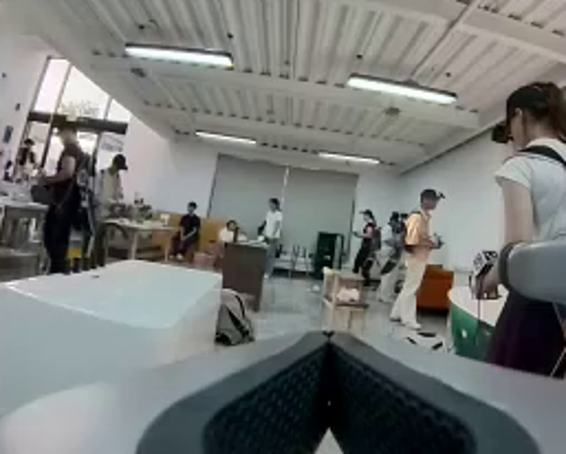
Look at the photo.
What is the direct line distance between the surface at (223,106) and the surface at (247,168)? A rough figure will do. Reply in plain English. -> The surface at (223,106) and the surface at (247,168) sit about 1.0 metres from each other.
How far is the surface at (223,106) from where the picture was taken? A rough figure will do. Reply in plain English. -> Measured from the camera, the surface at (223,106) is 4.7 metres away.
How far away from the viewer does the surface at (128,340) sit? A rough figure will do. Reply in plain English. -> The surface at (128,340) sits 1.2 metres from the camera.
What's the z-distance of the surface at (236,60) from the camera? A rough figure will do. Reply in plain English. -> From the viewpoint of this photo, the surface at (236,60) is 3.8 metres away.
